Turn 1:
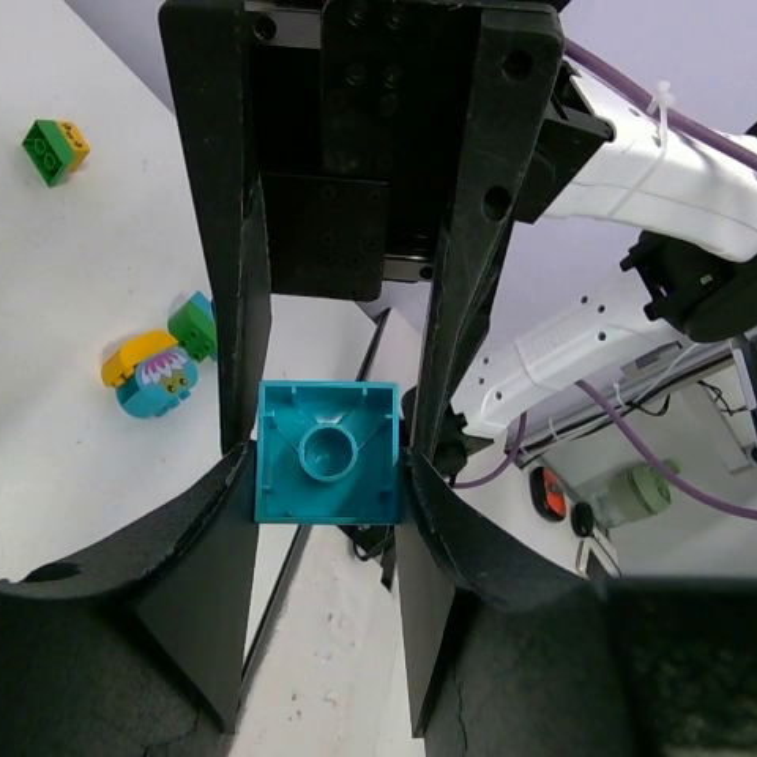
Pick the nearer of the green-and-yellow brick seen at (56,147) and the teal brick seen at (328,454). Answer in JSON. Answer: {"answer": "teal brick"}
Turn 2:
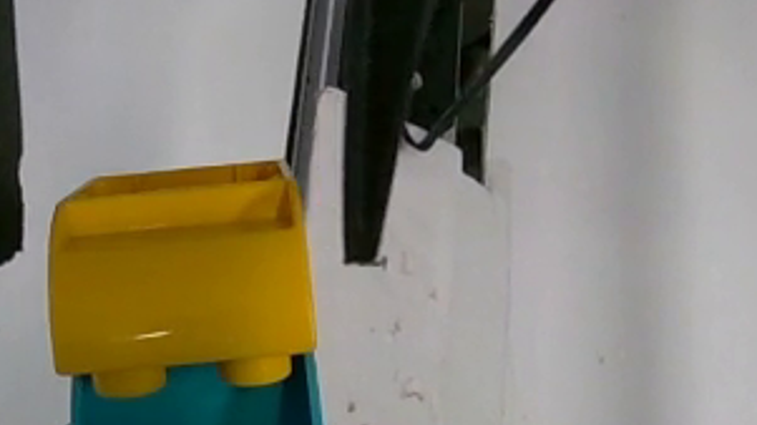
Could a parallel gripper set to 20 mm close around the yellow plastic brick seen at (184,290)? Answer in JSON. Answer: {"answer": false}
